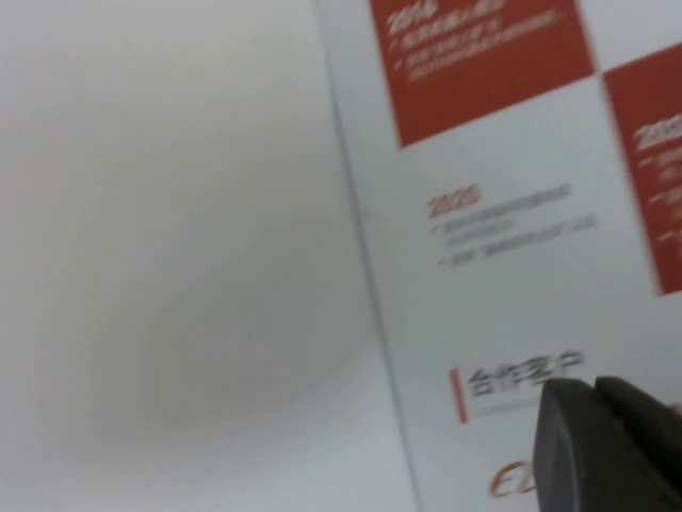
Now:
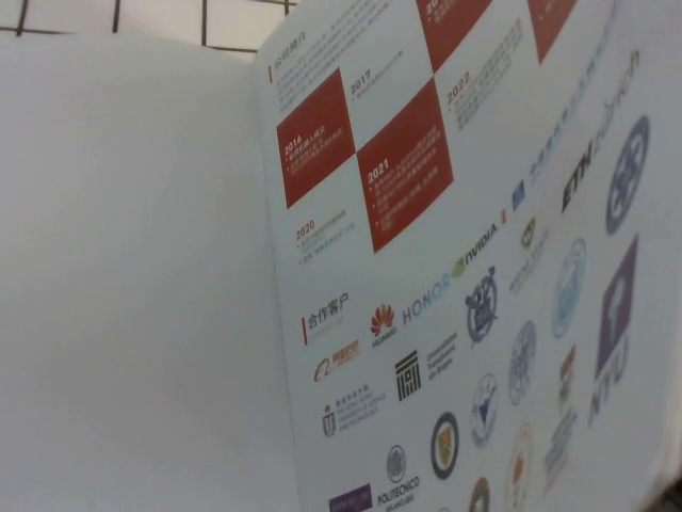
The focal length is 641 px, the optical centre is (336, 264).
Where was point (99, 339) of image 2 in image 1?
[102, 389]
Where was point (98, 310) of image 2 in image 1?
[86, 326]
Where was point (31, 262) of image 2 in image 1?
out of view
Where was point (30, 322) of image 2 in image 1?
out of view
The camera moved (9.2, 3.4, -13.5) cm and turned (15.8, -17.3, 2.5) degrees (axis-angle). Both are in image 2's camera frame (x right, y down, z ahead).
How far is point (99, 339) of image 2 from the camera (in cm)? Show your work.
Match in image 1: (102, 389)
Lens distortion: small
With the camera's turn undone = (102, 389) rotated by (-15.8, 17.3, -2.5) degrees = (304, 581)
Disparity in y = 581 − 339 = 242 px
Pixels from centre = 581 − 264 = 317 px
Depth = (focal length × move down − pixels from centre × move ahead) / disparity = (641 × 3.4 − 317 × (-13.5)) / 242 = (2179.4 − (-4279.5)) / 242 = 6458.9 / 242 = 26.7 cm
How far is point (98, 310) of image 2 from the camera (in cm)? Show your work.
Match in image 1: (86, 326)
Lens distortion: small
With the camera's turn undone = (86, 326) rotated by (-15.8, 17.3, -2.5) degrees = (290, 511)
Disparity in y = 511 − 310 = 201 px
Pixels from centre = 511 − 264 = 247 px
Depth = (focal length × move down − pixels from centre × move ahead) / disparity = (641 × 3.4 − 247 × (-13.5)) / 201 = (2179.4 − (-3334.5)) / 201 = 5513.9 / 201 = 27.4 cm
